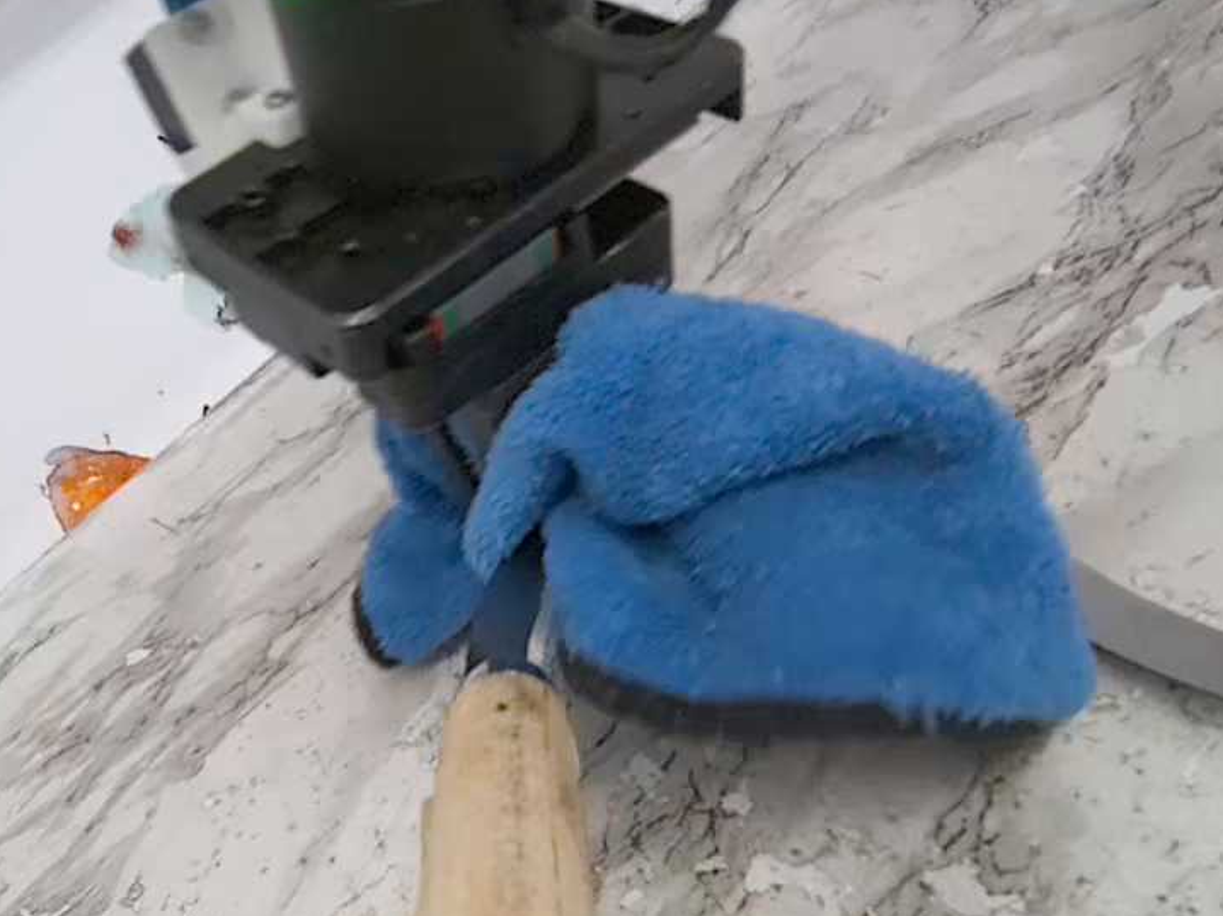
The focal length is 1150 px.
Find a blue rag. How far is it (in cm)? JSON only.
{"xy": [777, 487], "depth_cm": 20.6}
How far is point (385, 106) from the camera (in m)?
0.184
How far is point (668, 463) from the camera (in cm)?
20.4
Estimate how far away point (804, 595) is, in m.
0.204
